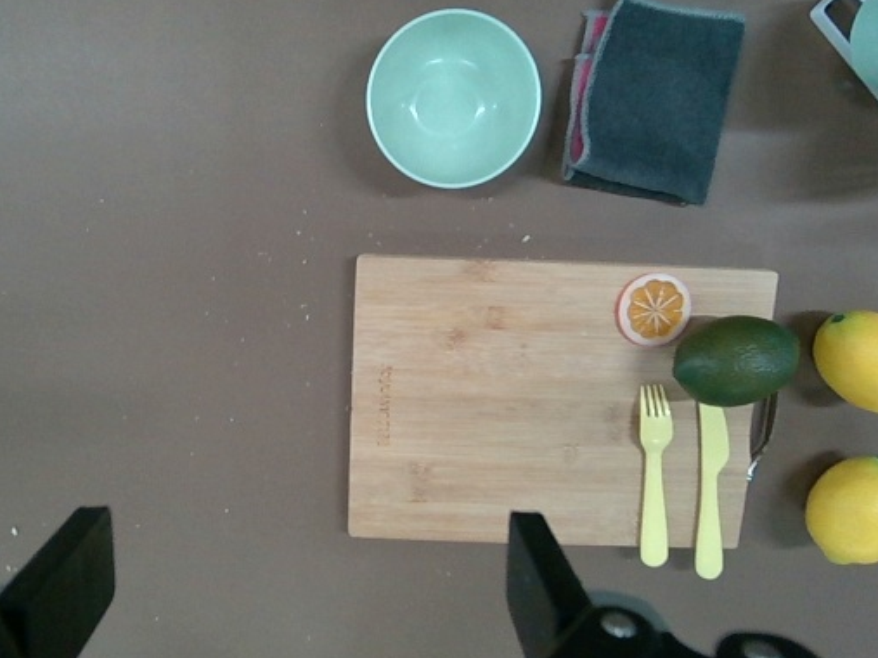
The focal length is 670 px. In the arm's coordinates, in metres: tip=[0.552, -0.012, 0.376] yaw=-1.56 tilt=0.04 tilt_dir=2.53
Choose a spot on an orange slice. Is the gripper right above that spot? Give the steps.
Orange slice: pixel (655, 302)
Going straight down, the gripper lands at: (354, 289)
Error right in the picture ≈ 0.233 m
Error up in the picture ≈ -0.011 m
Picture right, in the arm's axes = (cos(yaw), sin(yaw)) = (cos(-1.56), sin(-1.56)) = (0.011, -1.000)
Picture up, in the arm's axes = (-sin(yaw), cos(yaw)) = (1.000, 0.011)
Move = error right × picture right + error up × picture up = 0.233 × (0.011, -1.000) + (-0.011) × (1.000, 0.011) = (-0.008, -0.233) m
Goal = tip + move = (0.552, -0.012) + (-0.008, -0.233) = (0.544, -0.245) m
Distance to move = √((-0.008)² + (-0.233)²) = 0.233 m
Lined up (within 0.02 m)? 0.233 ≥ 0.02, so no
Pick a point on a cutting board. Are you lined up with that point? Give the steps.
Cutting board: pixel (497, 374)
Going straight down, the gripper lands at: (354, 289)
Error right in the picture ≈ 0.114 m
Error up in the picture ≈ -0.070 m
Picture right, in the arm's axes = (cos(yaw), sin(yaw)) = (cos(-1.56), sin(-1.56)) = (0.011, -1.000)
Picture up, in the arm's axes = (-sin(yaw), cos(yaw)) = (1.000, 0.011)
Move = error right × picture right + error up × picture up = 0.114 × (0.011, -1.000) + (-0.070) × (1.000, 0.011) = (-0.069, -0.115) m
Goal = tip + move = (0.552, -0.012) + (-0.069, -0.115) = (0.483, -0.127) m
Distance to move = √((-0.069)² + (-0.115)²) = 0.134 m
Lined up (within 0.02 m)? 0.134 ≥ 0.02, so no
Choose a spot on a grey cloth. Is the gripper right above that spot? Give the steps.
Grey cloth: pixel (652, 89)
Going straight down, the gripper lands at: (354, 289)
Error right in the picture ≈ 0.221 m
Error up in the picture ≈ 0.149 m
Picture right, in the arm's axes = (cos(yaw), sin(yaw)) = (cos(-1.56), sin(-1.56)) = (0.011, -1.000)
Picture up, in the arm's axes = (-sin(yaw), cos(yaw)) = (1.000, 0.011)
Move = error right × picture right + error up × picture up = 0.221 × (0.011, -1.000) + 0.149 × (1.000, 0.011) = (0.151, -0.219) m
Goal = tip + move = (0.552, -0.012) + (0.151, -0.219) = (0.703, -0.231) m
Distance to move = √(0.151² + (-0.219)²) = 0.266 m
Lined up (within 0.02 m)? 0.266 ≥ 0.02, so no
